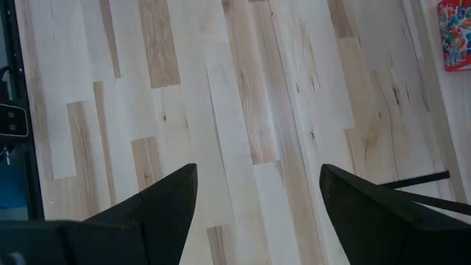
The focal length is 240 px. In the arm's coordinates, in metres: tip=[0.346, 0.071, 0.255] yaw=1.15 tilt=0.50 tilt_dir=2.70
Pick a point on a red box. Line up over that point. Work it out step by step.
Red box: pixel (457, 61)
Spot straight below the gripper: (242, 170)
Offset right in the image ≈ 0.206 m
Offset up in the image ≈ 0.106 m
Image right, in the arm's axes = (cos(yaw), sin(yaw)) = (cos(1.15), sin(1.15)) = (0.408, 0.913)
Image up, in the arm's axes = (-sin(yaw), cos(yaw)) = (-0.913, 0.408)
Move = offset right * image right + offset up * image up = 0.206 * (0.408, 0.913) + 0.106 * (-0.913, 0.408) = (-0.013, 0.231) m
Goal = tip + move = (0.346, 0.071) + (-0.013, 0.231) = (0.333, 0.302) m
Distance to move = sqrt((-0.013)^2 + 0.231^2) = 0.231 m
Lined up to begin with (within 0.02 m)? 0.231 >= 0.02, so no
